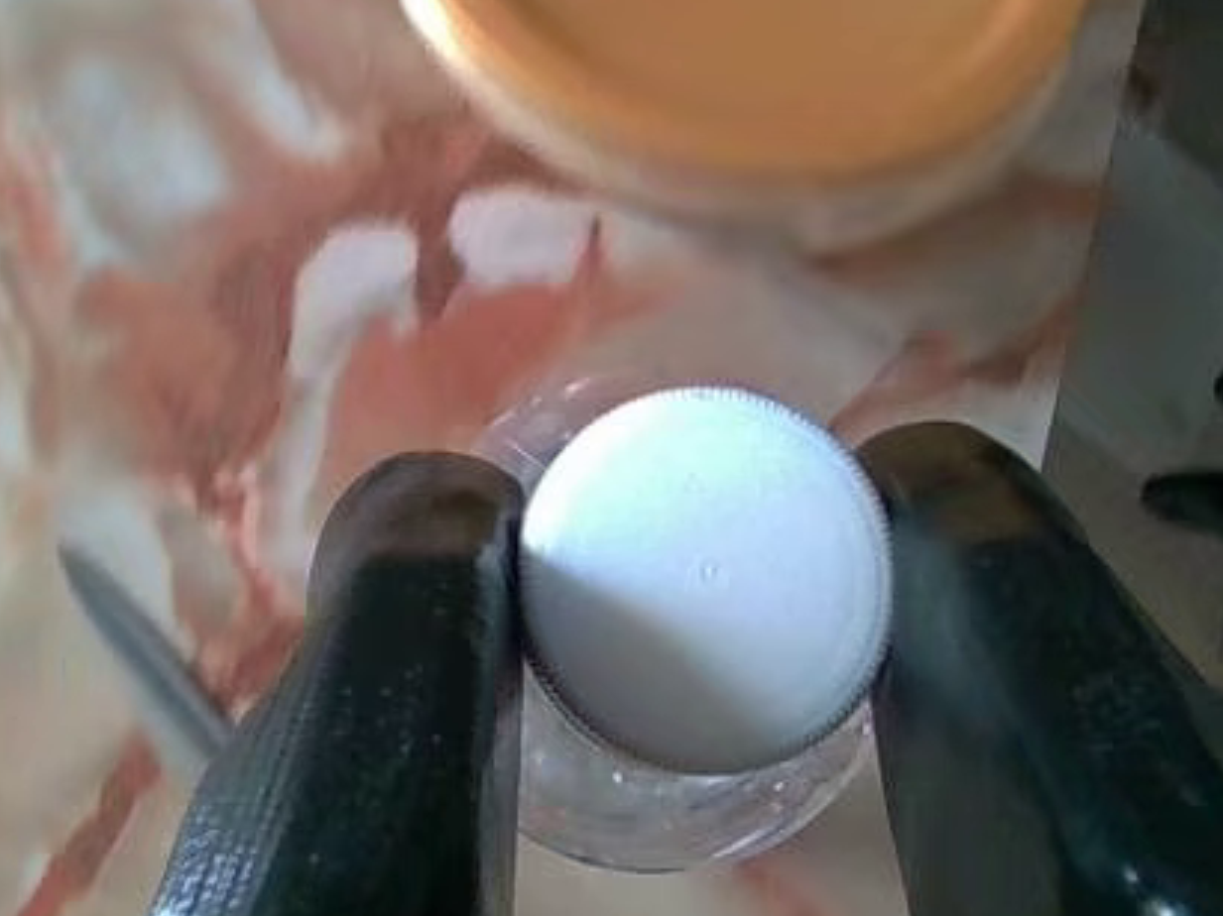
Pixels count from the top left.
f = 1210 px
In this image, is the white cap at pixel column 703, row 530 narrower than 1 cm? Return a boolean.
false

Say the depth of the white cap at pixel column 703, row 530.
about 3.3 in

